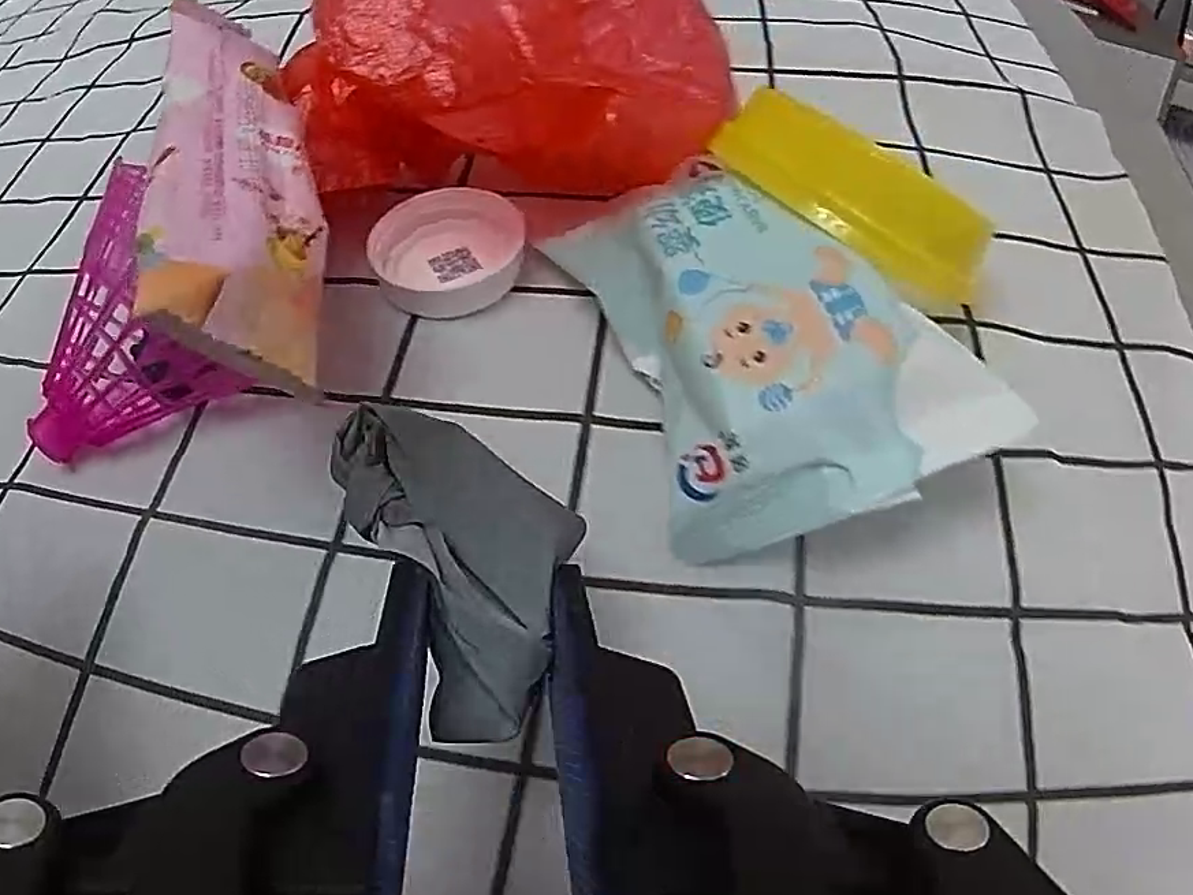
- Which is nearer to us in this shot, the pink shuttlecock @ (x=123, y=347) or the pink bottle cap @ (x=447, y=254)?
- the pink shuttlecock
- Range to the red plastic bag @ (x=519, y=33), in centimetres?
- 16.6 centimetres
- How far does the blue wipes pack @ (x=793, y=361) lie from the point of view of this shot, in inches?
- 5.7 inches
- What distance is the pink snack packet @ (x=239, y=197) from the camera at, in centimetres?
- 16.5 centimetres
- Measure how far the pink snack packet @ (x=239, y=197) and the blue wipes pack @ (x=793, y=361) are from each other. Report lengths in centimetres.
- 11.4 centimetres
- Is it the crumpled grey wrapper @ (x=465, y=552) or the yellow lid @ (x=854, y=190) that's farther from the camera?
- the yellow lid
